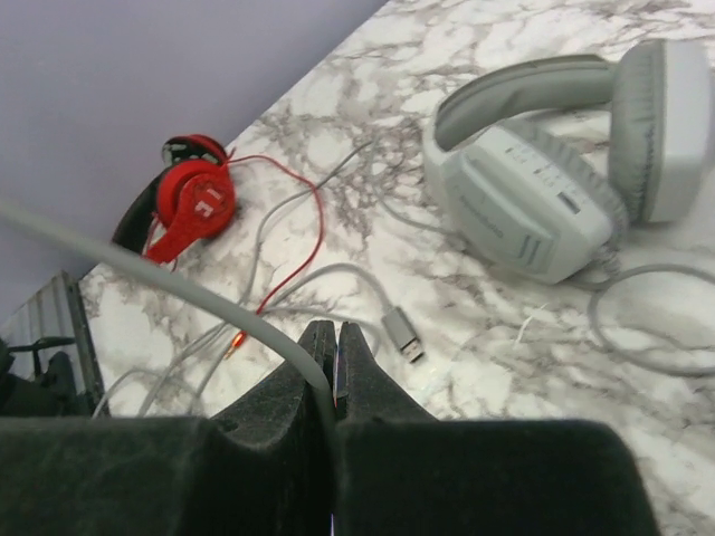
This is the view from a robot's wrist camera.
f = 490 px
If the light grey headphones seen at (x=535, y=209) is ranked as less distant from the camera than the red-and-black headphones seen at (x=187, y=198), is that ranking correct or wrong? Correct
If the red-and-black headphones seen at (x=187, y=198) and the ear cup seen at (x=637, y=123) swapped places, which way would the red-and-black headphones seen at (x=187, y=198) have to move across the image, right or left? Right
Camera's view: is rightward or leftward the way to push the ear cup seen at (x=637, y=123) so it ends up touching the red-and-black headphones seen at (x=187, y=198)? Leftward
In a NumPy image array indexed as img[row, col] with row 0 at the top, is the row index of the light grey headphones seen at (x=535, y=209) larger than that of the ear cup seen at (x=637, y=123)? Yes
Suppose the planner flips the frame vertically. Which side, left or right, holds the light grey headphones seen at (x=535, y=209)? Right
